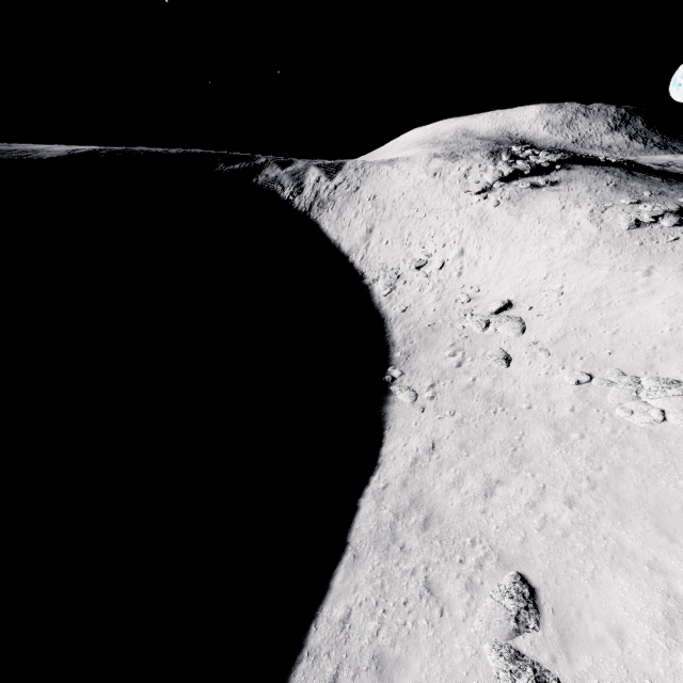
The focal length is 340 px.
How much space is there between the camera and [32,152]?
4069 cm

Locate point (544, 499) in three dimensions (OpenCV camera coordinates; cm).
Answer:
(641, 500, 1077)

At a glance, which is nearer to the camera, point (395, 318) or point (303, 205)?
point (395, 318)

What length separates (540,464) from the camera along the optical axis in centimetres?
1212

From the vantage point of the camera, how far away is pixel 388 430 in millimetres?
15969

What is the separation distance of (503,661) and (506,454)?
7059mm

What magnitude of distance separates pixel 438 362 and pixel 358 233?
65.2 feet

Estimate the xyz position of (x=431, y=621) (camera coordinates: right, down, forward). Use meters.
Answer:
(2.16, 6.72, 8.20)

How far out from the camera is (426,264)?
29.3 metres

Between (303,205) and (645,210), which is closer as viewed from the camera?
(645,210)

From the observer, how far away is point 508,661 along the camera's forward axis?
7.11 meters

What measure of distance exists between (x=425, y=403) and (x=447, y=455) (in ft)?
12.4

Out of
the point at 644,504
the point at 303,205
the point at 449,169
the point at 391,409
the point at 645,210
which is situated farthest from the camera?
the point at 303,205

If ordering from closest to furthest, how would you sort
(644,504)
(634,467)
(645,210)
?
(644,504) → (634,467) → (645,210)

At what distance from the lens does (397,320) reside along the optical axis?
83.8ft

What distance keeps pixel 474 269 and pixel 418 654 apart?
965 inches

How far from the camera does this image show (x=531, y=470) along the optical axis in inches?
474

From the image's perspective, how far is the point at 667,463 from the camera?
1058cm

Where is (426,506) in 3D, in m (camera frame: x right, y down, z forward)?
(2.91, 5.65, 11.70)

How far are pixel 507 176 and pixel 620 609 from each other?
34.2 m

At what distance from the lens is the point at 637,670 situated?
665 cm

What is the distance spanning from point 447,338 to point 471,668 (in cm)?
1696

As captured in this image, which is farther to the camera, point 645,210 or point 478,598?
point 645,210
